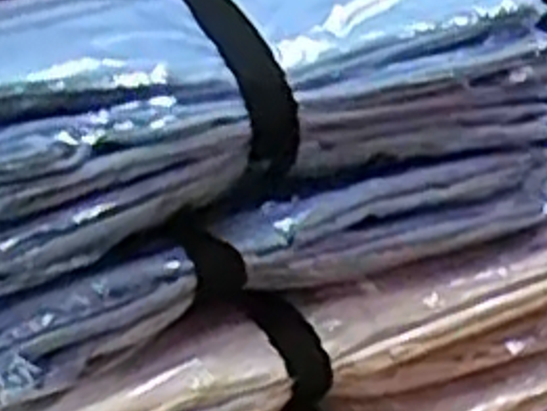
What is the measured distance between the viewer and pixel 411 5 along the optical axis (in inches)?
18.85

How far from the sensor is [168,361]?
1.461ft

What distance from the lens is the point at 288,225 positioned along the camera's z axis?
46.3 centimetres

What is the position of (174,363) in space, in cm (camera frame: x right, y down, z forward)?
(-3.5, 5.7, 44.6)

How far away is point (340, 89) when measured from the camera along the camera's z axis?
455mm

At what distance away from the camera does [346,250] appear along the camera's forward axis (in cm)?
47.2

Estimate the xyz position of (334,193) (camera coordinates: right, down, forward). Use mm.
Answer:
(23, -4, 464)

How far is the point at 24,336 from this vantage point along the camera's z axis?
412 mm

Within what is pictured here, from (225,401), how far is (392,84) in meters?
0.132

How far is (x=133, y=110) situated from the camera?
1.373 feet

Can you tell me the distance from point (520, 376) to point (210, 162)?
0.170 meters

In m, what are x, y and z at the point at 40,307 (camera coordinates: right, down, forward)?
(-0.078, 0.034, 0.414)

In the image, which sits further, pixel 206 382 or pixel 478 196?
pixel 478 196

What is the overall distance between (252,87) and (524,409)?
0.183 m

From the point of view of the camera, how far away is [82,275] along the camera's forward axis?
1.379 feet

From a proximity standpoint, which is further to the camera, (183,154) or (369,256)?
(369,256)

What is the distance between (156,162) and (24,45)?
6.0 cm

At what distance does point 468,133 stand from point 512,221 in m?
0.044

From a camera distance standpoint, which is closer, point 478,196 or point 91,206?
point 91,206

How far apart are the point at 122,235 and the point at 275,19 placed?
0.103m

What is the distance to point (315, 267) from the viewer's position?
0.470 metres
